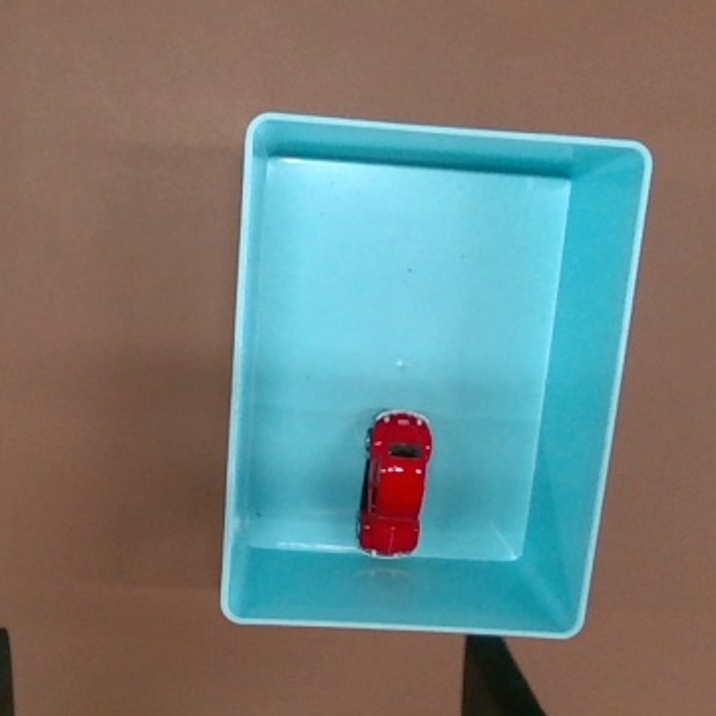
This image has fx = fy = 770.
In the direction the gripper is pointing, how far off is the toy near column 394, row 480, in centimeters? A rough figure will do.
Approx. 36 cm.
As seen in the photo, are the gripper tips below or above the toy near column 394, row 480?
Below.
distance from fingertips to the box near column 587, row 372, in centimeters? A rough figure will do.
Approximately 41 cm.
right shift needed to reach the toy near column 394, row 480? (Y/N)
Y
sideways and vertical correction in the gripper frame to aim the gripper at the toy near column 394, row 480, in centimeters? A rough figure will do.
Right by 8 cm, down by 6 cm.
